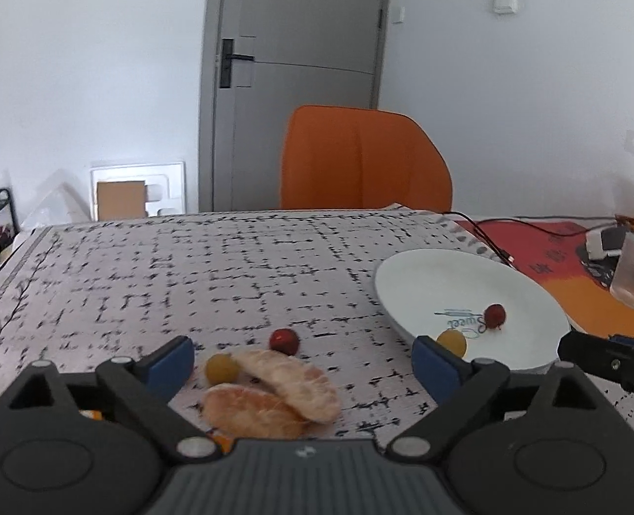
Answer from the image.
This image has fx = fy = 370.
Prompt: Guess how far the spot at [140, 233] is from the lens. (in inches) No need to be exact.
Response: Looks like 18 inches.

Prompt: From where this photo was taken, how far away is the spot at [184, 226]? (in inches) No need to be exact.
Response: Roughly 19 inches from the viewpoint.

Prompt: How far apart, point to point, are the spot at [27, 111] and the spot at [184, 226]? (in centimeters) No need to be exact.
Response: I'd say 151 centimeters.

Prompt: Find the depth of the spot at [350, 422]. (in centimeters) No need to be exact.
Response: It's roughly 23 centimeters from the lens.

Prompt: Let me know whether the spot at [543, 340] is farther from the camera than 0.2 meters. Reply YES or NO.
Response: YES

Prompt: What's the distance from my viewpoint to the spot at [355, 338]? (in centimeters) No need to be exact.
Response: Depth: 32 centimeters.

